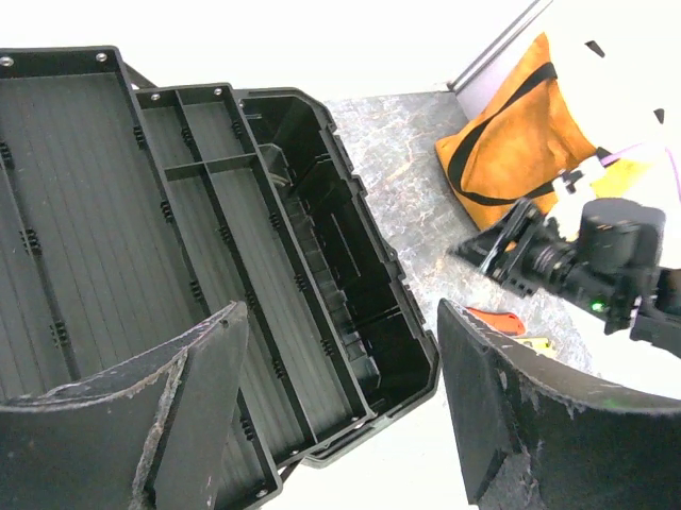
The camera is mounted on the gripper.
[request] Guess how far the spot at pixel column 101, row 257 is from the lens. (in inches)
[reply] Around 12.0 inches.
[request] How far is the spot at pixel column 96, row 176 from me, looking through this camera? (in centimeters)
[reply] Roughly 32.2 centimeters from the viewpoint.
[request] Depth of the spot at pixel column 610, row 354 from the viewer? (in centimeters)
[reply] The depth is 83.1 centimeters.
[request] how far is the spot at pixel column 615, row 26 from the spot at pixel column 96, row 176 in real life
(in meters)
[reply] Best guess: 0.794 meters.
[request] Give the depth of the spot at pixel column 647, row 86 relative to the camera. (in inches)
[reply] 26.2 inches.
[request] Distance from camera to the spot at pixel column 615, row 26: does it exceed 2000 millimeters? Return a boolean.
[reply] False
